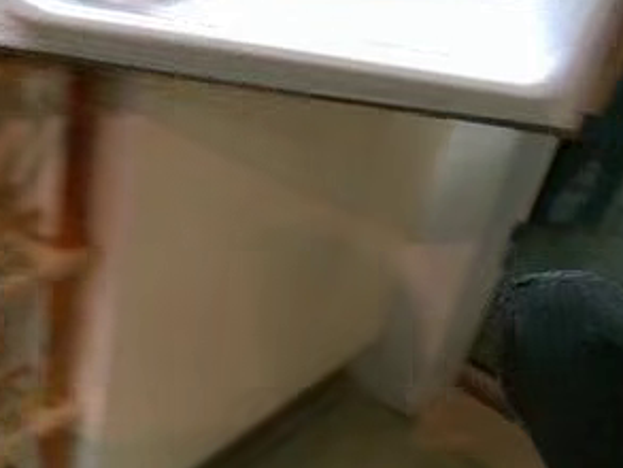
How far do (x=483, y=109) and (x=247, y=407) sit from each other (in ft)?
2.087

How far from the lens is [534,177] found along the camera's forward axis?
3.533ft

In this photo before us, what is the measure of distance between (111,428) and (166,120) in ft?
1.096

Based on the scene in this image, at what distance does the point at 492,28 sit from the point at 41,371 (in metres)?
0.504

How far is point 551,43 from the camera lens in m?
0.485

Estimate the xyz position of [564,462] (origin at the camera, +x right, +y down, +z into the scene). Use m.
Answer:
(0.026, 0.024, 0.097)

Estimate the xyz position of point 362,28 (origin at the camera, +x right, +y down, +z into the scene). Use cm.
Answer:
(2.8, -11.6, 49.0)

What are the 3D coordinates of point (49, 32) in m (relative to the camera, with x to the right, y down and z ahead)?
(-0.145, -0.112, 0.460)

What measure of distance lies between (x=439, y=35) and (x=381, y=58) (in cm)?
4.4

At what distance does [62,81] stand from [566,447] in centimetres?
58.7

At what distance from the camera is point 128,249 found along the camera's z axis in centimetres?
71.2

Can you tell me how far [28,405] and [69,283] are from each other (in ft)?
0.464

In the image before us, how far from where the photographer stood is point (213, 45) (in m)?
0.460

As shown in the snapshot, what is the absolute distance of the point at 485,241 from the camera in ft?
3.691

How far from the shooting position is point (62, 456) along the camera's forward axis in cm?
81.9

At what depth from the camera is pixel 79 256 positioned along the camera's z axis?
0.703 meters

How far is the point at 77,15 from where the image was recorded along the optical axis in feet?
1.466

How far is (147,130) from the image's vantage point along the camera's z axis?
0.652m
